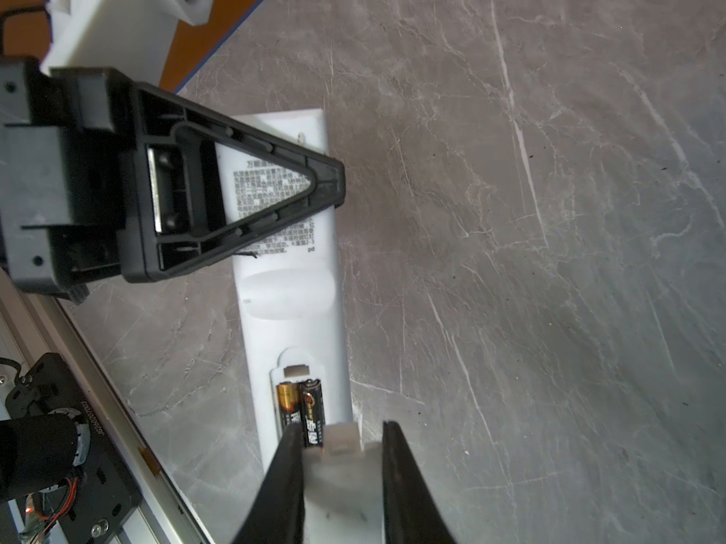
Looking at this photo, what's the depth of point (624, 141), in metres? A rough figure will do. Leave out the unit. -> 0.30
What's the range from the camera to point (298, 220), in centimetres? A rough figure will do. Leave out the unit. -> 13
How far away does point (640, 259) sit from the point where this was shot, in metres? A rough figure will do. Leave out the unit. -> 0.27
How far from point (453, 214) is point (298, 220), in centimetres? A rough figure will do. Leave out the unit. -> 22
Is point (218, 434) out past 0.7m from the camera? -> No
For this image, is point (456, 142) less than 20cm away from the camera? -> No
